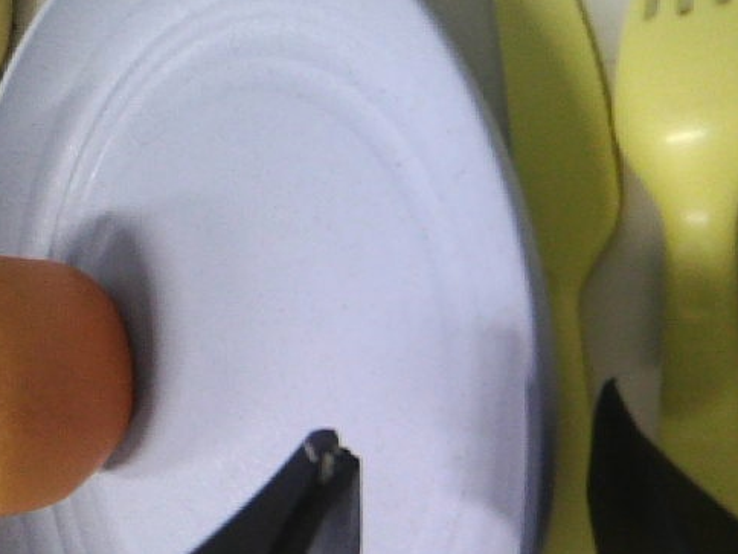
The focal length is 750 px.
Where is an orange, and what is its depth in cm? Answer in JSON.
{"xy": [51, 351], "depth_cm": 19.1}
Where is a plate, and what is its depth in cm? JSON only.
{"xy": [240, 127], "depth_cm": 20.1}
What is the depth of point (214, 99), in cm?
20.7
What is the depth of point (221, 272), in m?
0.206
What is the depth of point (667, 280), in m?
0.130
